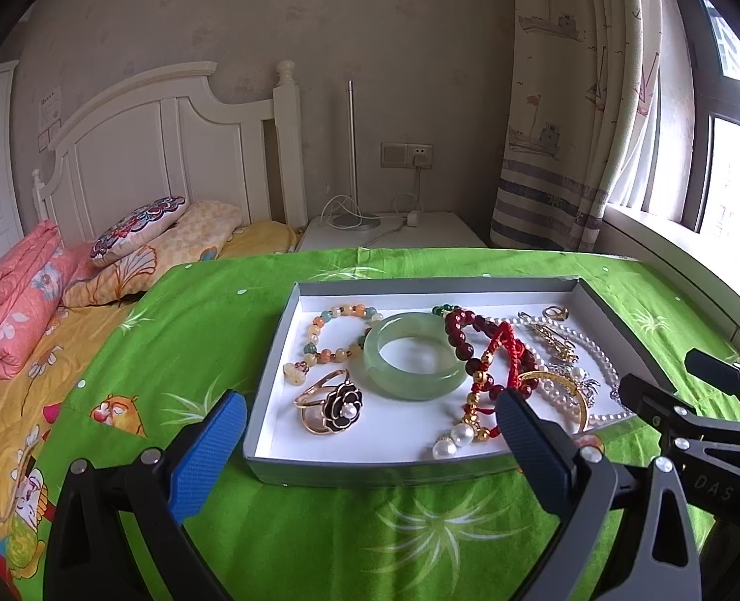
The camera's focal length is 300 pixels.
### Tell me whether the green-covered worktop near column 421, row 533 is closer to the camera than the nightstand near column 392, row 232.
Yes

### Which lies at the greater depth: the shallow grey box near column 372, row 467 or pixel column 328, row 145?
Pixel column 328, row 145

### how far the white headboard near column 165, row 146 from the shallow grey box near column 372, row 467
46.9 in

